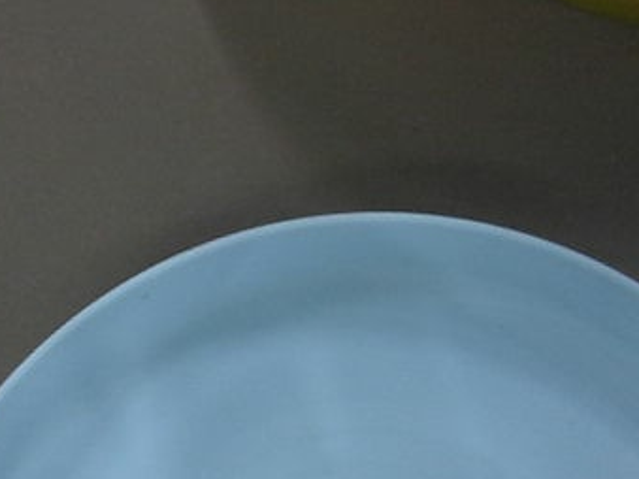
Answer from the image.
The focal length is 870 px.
The range from the camera to point (489, 157) is 193 mm.
Point (492, 293) sits 177 mm from the camera.
The camera's distance to point (65, 202) comes out to 185 mm.
A string stretched from point (492, 293) to point (65, 202) would measure 91 mm.
Point (183, 83) is at a depth of 191 mm.
Point (70, 410) appears at a camera distance of 167 mm.
The picture puts point (485, 33) at a depth of 198 mm.
